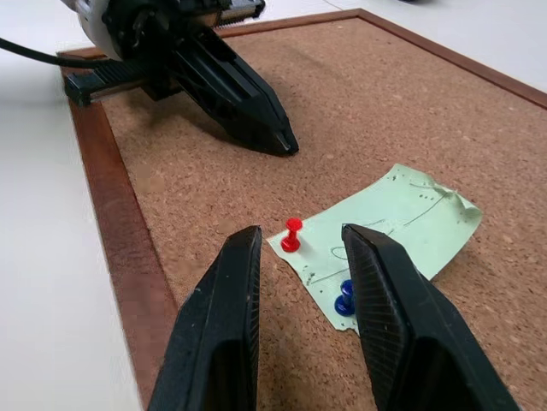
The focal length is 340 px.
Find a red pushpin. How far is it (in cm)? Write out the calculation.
Location: (292, 235)
Endpoints: (289, 252), (294, 217)
Size in pixels = √((294 − 289)² + (252 − 217)²) = 35 px
True size ≈ 1.4 cm
Depth = focal length × true size / size in pixels = 340 × 1.4 / 35 = 13.6 cm
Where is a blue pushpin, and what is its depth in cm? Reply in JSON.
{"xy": [344, 300], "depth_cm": 11.5}
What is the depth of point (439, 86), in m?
0.240
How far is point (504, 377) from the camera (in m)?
0.103
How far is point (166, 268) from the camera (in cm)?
12.6
